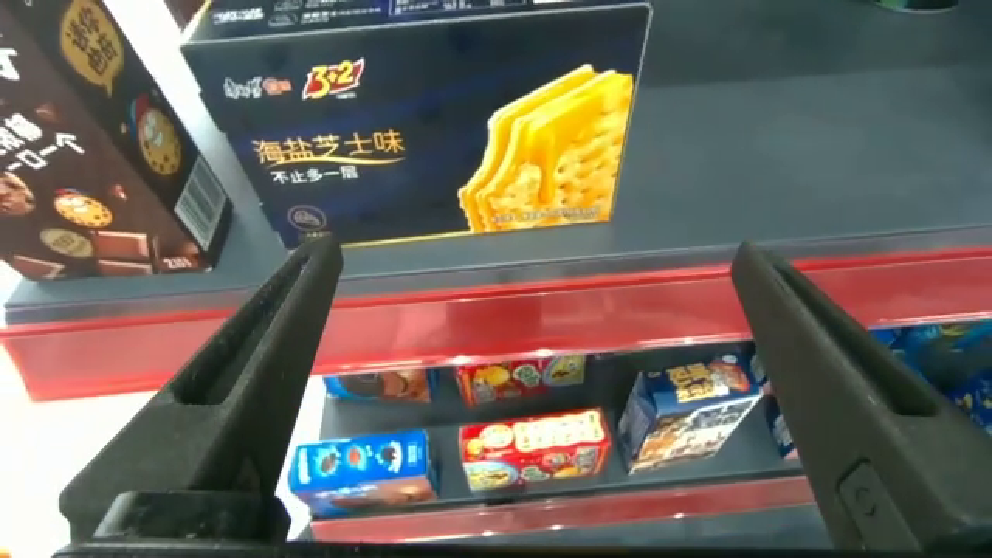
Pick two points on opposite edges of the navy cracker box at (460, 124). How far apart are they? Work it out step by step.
Actual size ≈ 15.0 cm
Edges: (219, 124), (626, 124)
Size in the image = 626 - 219 = 407 px
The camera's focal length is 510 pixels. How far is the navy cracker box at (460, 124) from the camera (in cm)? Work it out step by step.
Distance = focal length * actual size / size in the image = 510 * 15.0 / 407 = 18.8 cm
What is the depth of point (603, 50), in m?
0.170
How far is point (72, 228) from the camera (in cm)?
20.0
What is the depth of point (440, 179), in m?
0.207
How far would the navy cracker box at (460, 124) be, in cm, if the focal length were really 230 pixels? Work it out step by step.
Distance = focal length * actual size / size in the image = 230 * 15.0 / 407 = 8.5 cm
